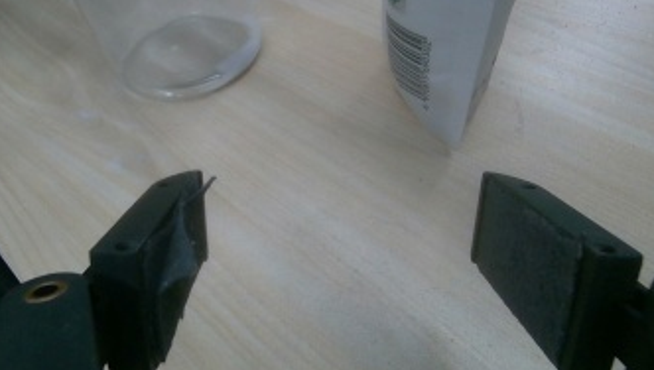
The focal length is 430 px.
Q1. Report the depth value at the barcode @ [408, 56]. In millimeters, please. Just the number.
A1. 157

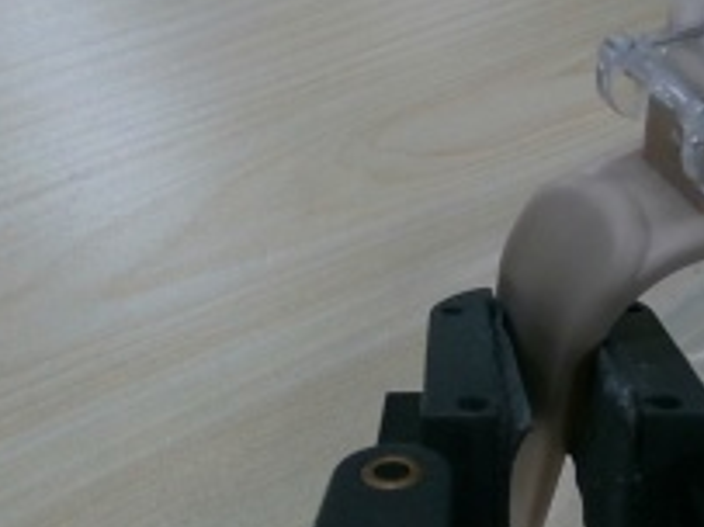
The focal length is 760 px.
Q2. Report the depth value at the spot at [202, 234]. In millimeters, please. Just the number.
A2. 220

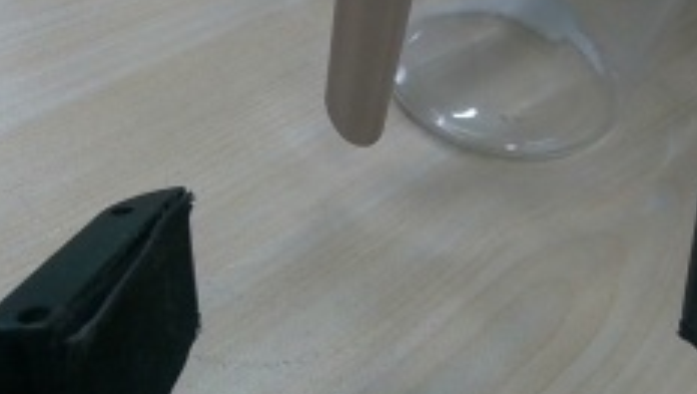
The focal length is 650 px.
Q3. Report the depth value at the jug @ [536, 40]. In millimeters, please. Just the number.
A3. 155

